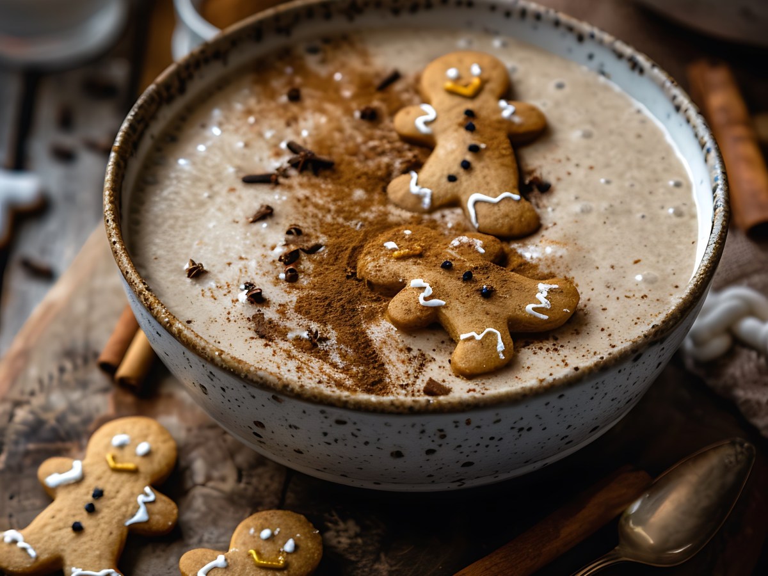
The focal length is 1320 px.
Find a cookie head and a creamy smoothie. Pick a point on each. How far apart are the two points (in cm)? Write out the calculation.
Cookie head: at (134, 448), depth ≈ 34.3 cm
Creamy smoothie: at (349, 206), depth ≈ 34.1 cm
Difference across the image ≈ 8.4 cm
Depth difference = 34.3 - 34.1 = 0.2 cm
Distance = √(difference across the image² + depth difference²) = √(8.4² + 0.2²) = 8.4 cm
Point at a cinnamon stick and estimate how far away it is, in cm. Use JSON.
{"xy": [118, 342], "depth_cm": 37.5}
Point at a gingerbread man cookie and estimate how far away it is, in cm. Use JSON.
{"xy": [461, 293], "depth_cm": 31.2}
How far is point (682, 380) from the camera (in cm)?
37.2
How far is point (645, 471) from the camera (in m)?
0.345
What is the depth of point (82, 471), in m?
0.338
